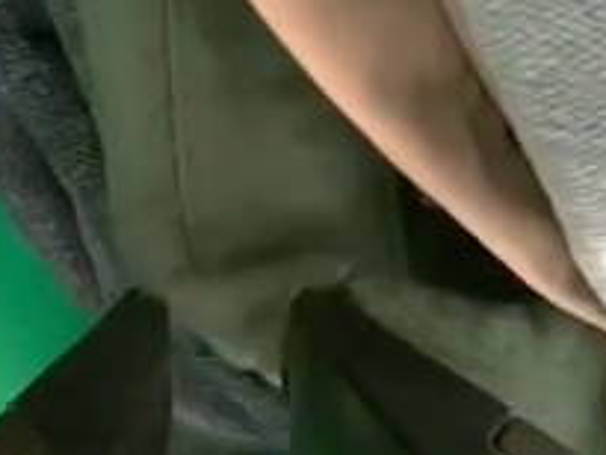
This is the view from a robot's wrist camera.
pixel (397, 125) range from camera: 9.8 cm
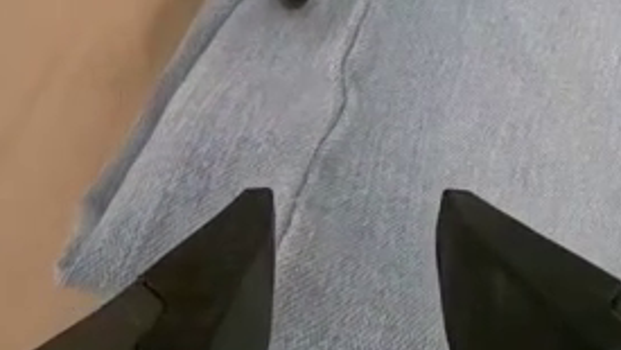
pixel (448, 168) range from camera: 17.4 cm
